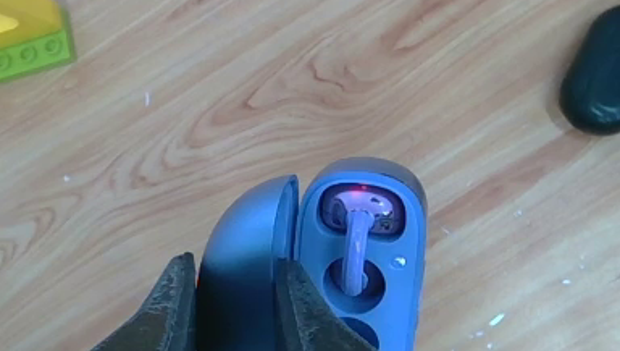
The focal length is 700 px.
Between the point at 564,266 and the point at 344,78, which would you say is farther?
the point at 344,78

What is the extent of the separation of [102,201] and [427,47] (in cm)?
19.6

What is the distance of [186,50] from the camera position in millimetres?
391

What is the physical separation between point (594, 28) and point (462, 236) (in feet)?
0.39

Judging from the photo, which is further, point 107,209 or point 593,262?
point 107,209

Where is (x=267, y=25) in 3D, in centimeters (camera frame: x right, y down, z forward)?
(-2.5, -8.3, 38.9)

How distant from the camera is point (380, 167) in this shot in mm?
149

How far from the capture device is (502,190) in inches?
14.32

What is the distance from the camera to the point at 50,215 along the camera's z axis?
1.262 ft

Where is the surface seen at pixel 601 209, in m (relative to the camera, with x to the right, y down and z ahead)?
(0.143, 0.017, 0.358)

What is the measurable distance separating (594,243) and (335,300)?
246 mm

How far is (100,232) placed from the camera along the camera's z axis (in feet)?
1.25

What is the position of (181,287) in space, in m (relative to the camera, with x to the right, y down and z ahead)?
(-0.022, 0.019, 0.119)

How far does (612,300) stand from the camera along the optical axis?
0.35 meters

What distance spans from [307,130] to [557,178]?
0.13 m

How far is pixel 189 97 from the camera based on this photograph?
38.7 cm

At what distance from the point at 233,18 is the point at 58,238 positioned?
0.16 meters

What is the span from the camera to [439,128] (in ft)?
1.22

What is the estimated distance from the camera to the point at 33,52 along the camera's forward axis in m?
0.39

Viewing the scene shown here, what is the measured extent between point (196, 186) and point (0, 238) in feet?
0.39

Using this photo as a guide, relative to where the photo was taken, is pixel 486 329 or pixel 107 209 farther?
pixel 107 209
